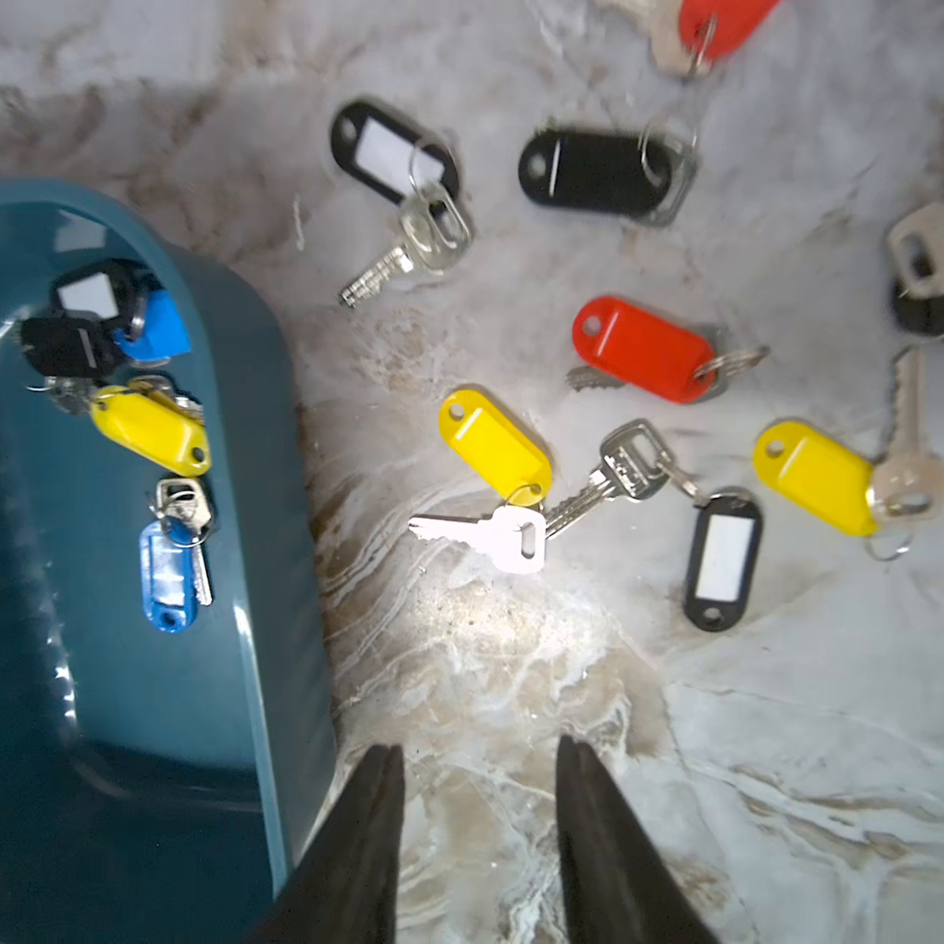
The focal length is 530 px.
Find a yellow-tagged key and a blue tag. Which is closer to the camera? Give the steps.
Yellow-tagged key: pixel (484, 437), depth ≈ 19.4 cm
Blue tag: pixel (170, 601), depth ≈ 22.8 cm
Compare the depths: 19.4 < 22.8
Answer: yellow-tagged key
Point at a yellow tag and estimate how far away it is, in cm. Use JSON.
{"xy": [149, 427], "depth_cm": 20.8}
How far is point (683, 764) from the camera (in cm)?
20.8
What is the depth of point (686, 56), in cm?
16.3
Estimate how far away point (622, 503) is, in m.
0.19
